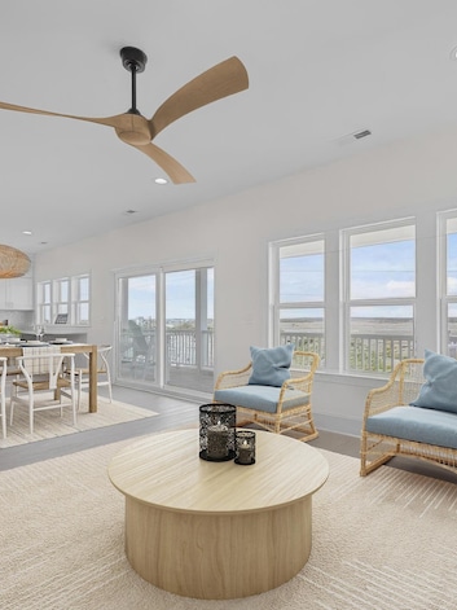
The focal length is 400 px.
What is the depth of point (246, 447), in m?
2.090
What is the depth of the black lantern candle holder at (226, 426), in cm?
216.0
